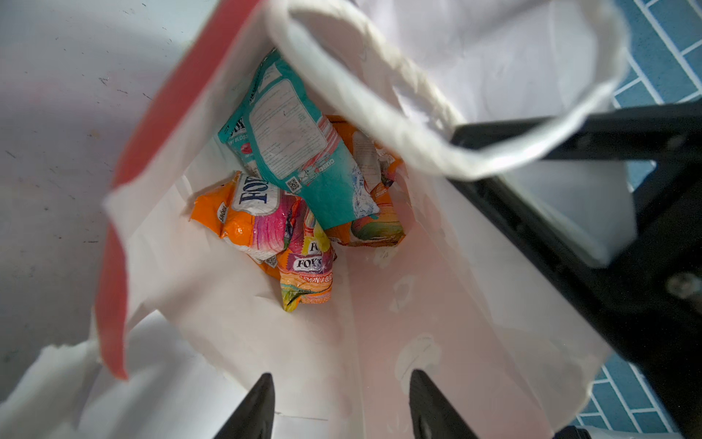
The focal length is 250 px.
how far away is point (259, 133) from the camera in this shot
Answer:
182 millimetres
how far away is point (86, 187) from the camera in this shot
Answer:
162 millimetres
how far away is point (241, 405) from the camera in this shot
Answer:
75 millimetres
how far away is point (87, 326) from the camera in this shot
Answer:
136 millimetres
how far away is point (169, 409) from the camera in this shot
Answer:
146 millimetres
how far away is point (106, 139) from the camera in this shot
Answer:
183 millimetres
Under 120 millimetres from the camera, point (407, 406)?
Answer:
no
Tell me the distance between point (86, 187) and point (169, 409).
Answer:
144 millimetres
